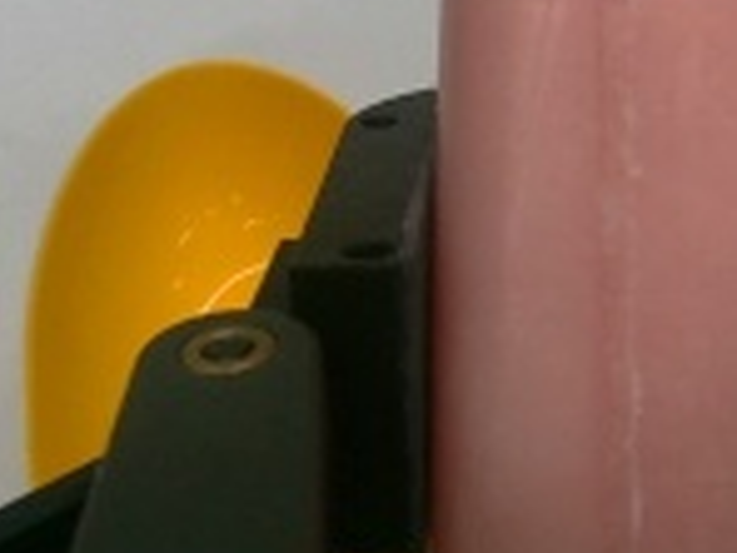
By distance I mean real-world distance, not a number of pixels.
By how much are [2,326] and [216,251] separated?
6.3 cm

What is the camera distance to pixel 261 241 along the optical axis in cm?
20.2

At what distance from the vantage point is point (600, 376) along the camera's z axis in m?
0.07

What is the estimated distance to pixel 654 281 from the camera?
6.7 cm

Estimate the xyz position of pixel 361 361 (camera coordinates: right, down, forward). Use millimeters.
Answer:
(0, 6, 77)

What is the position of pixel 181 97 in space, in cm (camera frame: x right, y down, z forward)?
(-3.1, -3.0, 18.8)

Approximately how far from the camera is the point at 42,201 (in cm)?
24.5

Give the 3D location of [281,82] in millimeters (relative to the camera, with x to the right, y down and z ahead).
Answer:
(-14, -33, 186)

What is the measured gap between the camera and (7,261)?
0.795 feet

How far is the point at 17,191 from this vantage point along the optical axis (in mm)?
246

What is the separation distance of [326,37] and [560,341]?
0.19 m

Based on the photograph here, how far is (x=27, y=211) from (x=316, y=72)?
68 mm

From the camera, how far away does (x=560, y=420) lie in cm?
6.8

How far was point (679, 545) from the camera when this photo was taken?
6.5cm

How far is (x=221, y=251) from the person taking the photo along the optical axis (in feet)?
0.66
